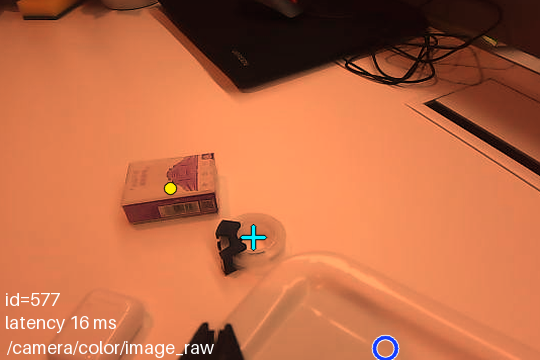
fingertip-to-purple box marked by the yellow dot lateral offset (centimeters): 6.7 to the left
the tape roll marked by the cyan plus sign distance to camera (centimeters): 34.0
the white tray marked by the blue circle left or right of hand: right
